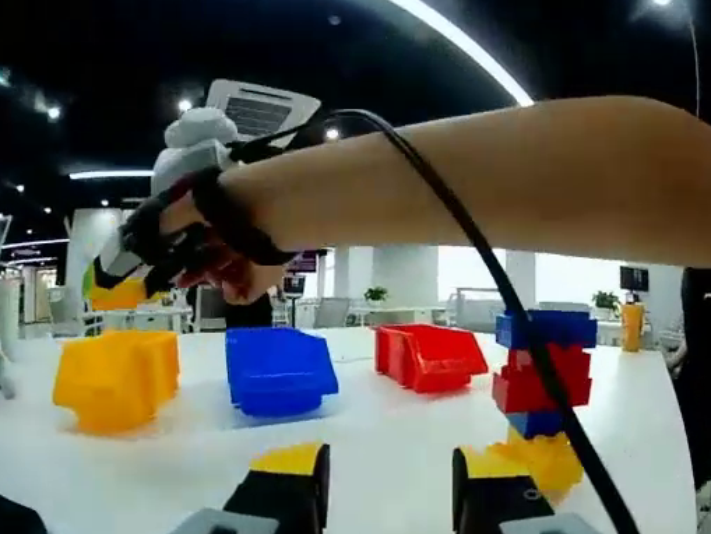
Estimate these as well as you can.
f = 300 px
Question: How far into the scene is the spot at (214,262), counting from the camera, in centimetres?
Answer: 22.5 cm.

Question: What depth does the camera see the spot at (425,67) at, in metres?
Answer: 2.086 m.

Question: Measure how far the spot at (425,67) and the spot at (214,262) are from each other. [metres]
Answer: 2.641 m.

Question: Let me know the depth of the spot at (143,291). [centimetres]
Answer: 25.3 cm.

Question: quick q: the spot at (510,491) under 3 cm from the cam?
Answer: No.

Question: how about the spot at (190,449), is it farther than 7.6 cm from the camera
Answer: Yes.

